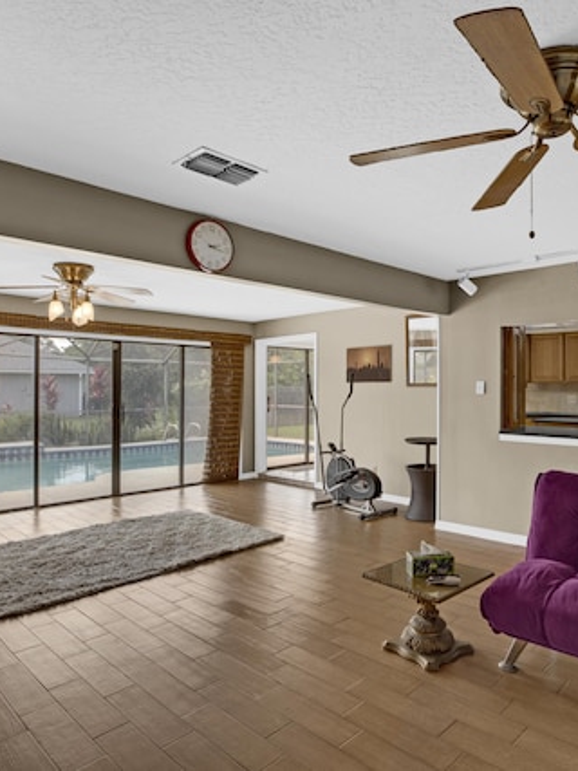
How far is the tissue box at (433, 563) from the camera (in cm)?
277.0
